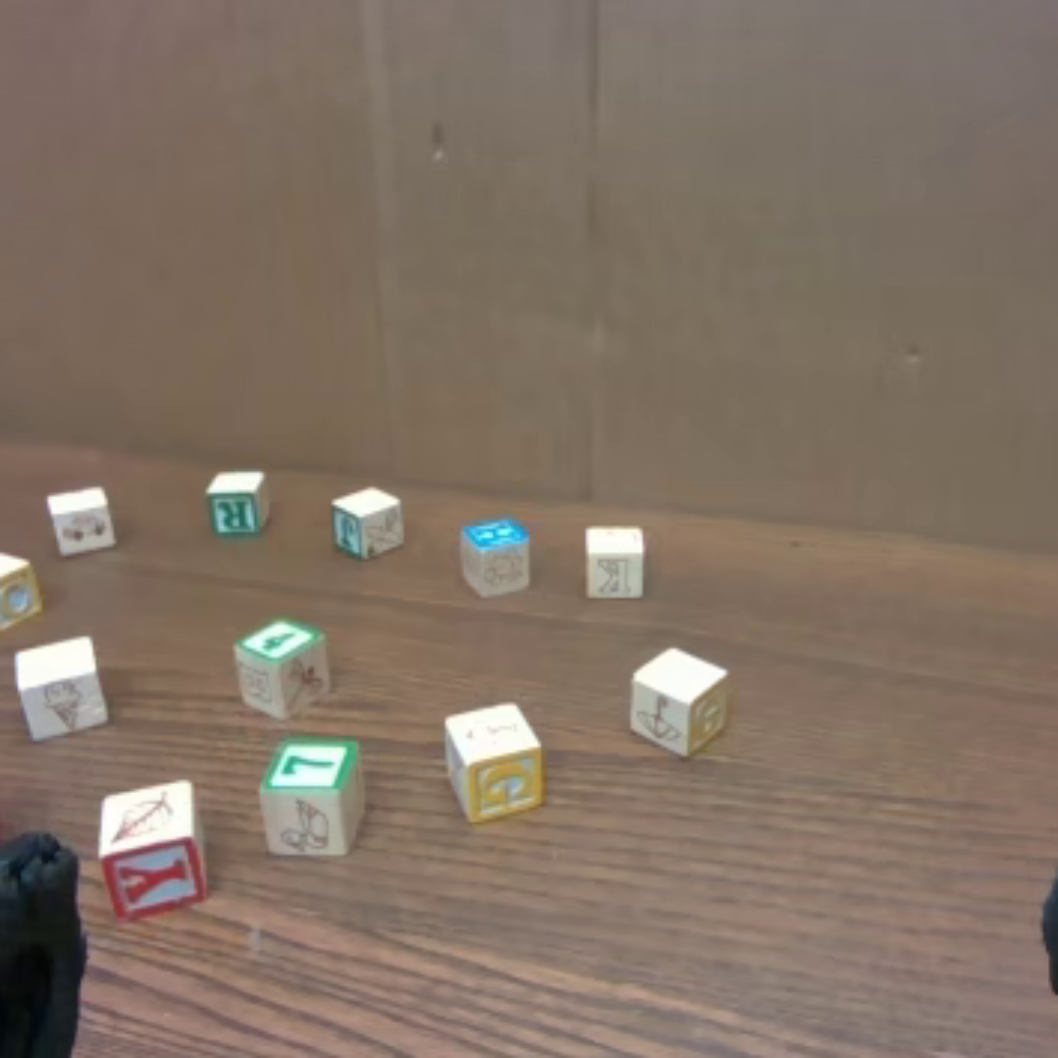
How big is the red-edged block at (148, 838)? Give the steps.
True size: about 4.1 cm
Opposite edges: (139, 789), (163, 909)
Size in the image = sqrt((163 - 139)^2 + (909 - 789)^2) = 122 px
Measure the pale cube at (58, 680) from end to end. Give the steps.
True size: about 3.8 cm
Opposite edges: (50, 647), (70, 731)
Size in the image = sqrt((70 - 50)^2 + (731 - 647)^2) = 86 px
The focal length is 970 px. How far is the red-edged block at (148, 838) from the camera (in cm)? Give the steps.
Distance = focal length * true size / size in the image = 970 * 4.1 / 122 = 32.6 cm
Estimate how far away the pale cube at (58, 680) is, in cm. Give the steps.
Distance = focal length * true size / size in the image = 970 * 3.8 / 86 = 42.9 cm
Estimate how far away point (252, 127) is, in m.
0.614
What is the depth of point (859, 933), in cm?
32.0
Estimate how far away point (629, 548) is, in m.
0.515
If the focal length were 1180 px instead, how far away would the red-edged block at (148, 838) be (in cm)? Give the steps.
Distance = focal length * true size / size in the image = 1180 * 4.1 / 122 = 39.7 cm
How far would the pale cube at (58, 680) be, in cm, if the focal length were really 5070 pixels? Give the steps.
Distance = focal length * true size / size in the image = 5070 * 3.8 / 86 = 224.0 cm
